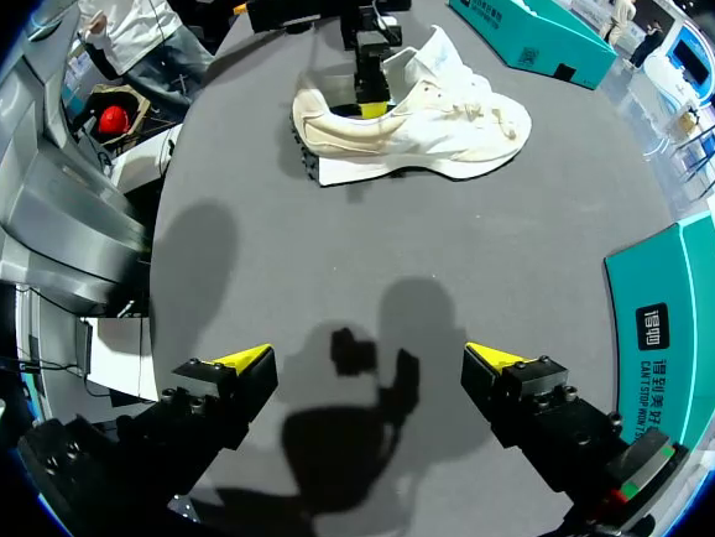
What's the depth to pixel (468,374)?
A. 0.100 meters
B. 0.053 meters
A
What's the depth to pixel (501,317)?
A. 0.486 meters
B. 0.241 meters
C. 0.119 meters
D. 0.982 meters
B
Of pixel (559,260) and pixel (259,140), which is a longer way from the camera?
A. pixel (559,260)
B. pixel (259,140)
B
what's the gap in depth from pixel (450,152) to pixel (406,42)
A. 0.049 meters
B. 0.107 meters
B
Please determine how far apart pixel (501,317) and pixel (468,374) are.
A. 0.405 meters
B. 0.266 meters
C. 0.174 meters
C
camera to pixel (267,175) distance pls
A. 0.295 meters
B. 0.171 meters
A
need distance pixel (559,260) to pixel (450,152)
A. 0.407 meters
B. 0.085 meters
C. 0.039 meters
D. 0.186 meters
D
